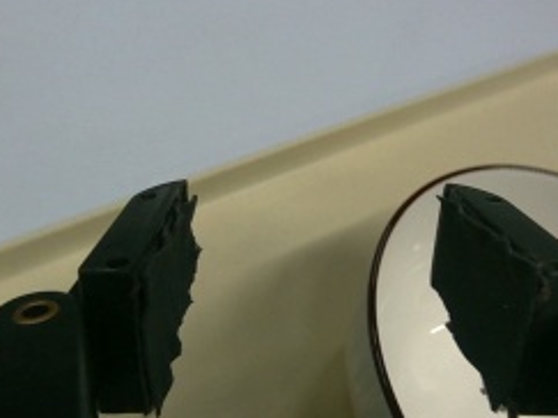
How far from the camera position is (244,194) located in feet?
0.68

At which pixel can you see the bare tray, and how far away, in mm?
[265, 274], 188 mm

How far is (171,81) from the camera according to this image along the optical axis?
0.795 feet

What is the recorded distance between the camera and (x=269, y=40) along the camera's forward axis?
275 mm

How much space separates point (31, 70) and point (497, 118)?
0.774 feet

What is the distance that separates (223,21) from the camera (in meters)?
0.28

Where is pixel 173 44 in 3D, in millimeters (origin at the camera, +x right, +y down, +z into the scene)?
(-55, -86, 258)

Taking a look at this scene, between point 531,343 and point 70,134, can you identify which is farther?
point 70,134

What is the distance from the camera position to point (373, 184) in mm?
224

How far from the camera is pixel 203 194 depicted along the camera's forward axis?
0.652ft

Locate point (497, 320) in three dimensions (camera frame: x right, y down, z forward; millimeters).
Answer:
(35, 18, 80)

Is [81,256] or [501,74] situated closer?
[81,256]

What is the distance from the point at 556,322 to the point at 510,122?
0.22 m

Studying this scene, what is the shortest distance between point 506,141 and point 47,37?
0.782 feet

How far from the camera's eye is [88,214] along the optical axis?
178 mm

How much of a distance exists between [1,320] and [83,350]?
0.01m

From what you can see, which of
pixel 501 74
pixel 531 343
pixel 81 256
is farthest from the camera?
pixel 501 74

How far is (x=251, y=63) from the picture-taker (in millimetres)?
261
